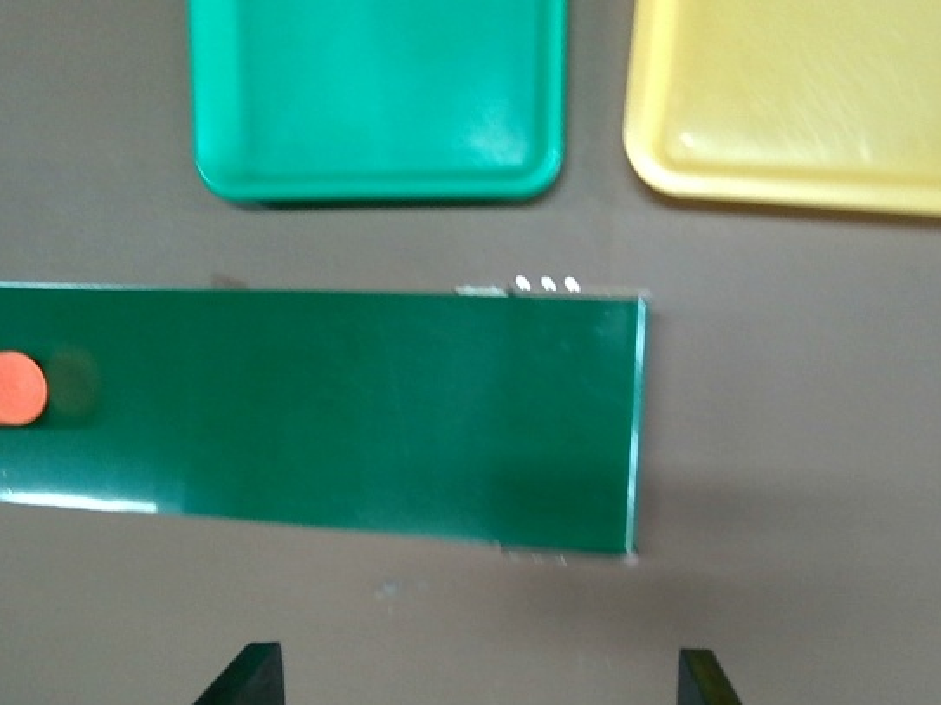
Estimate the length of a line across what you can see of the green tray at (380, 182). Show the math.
True span: about 25.5 cm
Edges: (191, 102), (564, 102)
Apparent span = 564 - 191 = 373 px
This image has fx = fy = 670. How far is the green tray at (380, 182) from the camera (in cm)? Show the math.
Depth = focal length * true span / apparent span = 670 * 25.5 / 373 = 45.8 cm
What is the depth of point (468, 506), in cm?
40.9
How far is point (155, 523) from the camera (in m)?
0.528
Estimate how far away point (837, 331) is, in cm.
42.7
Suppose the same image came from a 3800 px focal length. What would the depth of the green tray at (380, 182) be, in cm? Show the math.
Depth = focal length * true span / apparent span = 3800 * 25.5 / 373 = 259.8 cm
